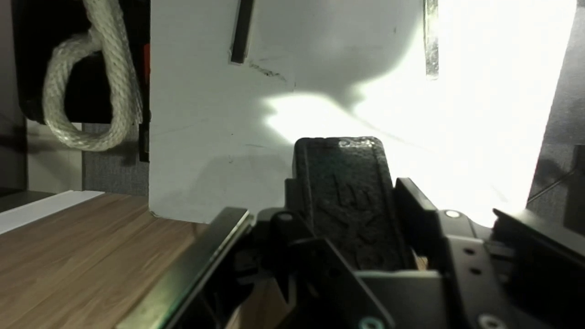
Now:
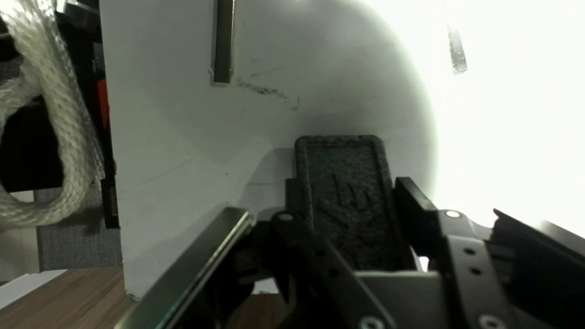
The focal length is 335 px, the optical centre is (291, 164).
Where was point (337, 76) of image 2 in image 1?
[329, 69]
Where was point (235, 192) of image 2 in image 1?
[237, 149]
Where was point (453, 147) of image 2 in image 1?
[415, 140]
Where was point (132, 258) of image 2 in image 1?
[156, 187]
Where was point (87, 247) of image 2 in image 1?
[123, 176]
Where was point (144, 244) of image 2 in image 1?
[165, 177]
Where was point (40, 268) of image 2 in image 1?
[82, 187]
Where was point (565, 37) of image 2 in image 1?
[529, 61]
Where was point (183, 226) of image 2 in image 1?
[196, 169]
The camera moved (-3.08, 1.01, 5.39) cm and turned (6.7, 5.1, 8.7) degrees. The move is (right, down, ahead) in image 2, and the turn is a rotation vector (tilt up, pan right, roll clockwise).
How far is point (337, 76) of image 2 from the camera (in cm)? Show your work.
In image 1: (329, 69)
Lens distortion: small
Without the rotation = (329, 69) rotated by (-6.7, -5.1, -8.7) degrees = (287, 108)
Shift in x = 287 - 337 = -50 px
Pixels from centre = 287 - 291 = -4 px
Depth = (focal length * move right - pixels from centre * move ahead) / shift = (335 * (-3.08) - (-4) * 5.39) / (-50) = (-1031.8 - (-21.56)) / (-50) = -1010.24 / (-50) = 20.2 cm
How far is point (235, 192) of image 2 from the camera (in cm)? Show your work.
In image 1: (237, 149)
Lens distortion: small
Without the rotation = (237, 149) rotated by (-6.7, -5.1, -8.7) degrees = (207, 199)
Shift in x = 207 - 235 = -28 px
Pixels from centre = 207 - 291 = -84 px
Depth = (focal length * move right - pixels from centre * move ahead) / shift = (335 * (-3.08) - (-84) * 5.39) / (-28) = (-1031.8 - (-452.76)) / (-28) = -579.04 / (-28) = 20.7 cm
